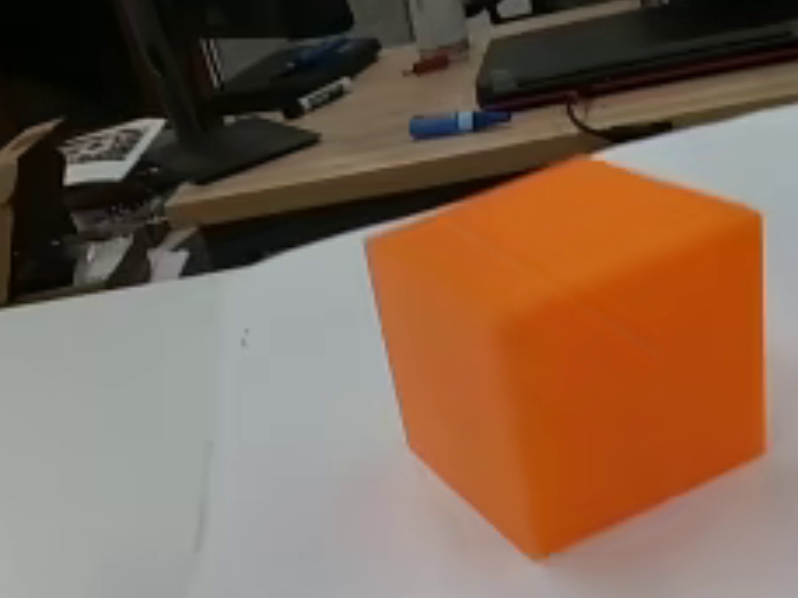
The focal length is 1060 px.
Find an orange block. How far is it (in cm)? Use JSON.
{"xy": [572, 316], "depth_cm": 16.6}
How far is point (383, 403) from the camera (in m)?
0.24
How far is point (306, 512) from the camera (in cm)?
21.0
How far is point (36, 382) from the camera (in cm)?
55.0
